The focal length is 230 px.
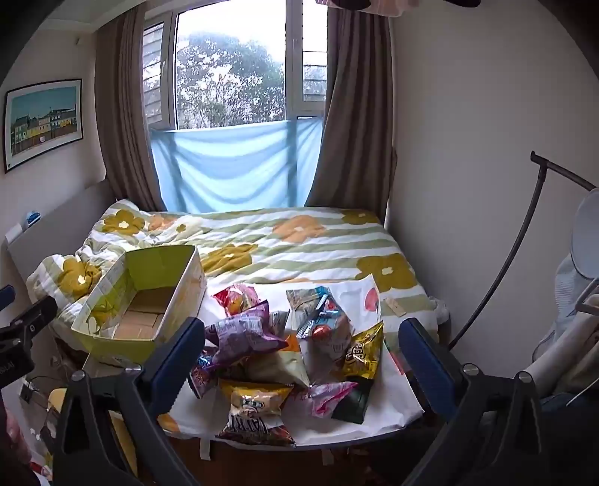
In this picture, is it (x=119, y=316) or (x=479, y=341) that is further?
(x=479, y=341)

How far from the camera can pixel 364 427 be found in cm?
27.8

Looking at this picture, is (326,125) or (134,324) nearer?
(134,324)

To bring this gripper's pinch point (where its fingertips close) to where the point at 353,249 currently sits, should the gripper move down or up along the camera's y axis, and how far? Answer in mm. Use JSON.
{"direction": "up", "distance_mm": 58}

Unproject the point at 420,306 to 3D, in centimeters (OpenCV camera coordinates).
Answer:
(42.8, 18.3, 72.0)

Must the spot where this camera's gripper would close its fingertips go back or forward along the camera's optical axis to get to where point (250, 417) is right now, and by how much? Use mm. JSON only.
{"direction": "forward", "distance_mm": 115}

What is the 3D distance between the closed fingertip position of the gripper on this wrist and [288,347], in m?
0.267

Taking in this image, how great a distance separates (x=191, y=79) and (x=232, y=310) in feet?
5.672

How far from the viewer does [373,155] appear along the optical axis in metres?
1.363

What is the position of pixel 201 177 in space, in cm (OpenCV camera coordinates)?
(-75.4, -58.8, 157.9)

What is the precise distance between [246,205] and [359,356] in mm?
1566

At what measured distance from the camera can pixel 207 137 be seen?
142.3cm

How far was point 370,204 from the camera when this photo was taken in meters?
1.551

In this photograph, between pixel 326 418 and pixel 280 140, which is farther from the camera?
pixel 280 140

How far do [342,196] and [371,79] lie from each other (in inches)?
34.01

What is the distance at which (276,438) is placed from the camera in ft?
0.789

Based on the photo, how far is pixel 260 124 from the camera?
4.670ft

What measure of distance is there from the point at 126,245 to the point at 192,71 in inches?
52.25

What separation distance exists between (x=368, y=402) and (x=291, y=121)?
1638mm

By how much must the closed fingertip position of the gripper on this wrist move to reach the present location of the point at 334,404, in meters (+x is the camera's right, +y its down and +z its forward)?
(0.054, 0.204, 0.180)

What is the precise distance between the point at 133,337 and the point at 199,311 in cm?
18.5

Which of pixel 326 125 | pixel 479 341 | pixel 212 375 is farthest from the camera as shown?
pixel 326 125

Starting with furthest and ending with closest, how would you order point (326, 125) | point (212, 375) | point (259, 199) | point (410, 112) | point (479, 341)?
point (259, 199) > point (326, 125) > point (410, 112) > point (479, 341) > point (212, 375)

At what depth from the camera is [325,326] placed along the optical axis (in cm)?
38.6

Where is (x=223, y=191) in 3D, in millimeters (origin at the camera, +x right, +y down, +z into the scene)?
(-587, -481, 1655)

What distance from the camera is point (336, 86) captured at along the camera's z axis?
3.629ft

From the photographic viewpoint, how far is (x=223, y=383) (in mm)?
304
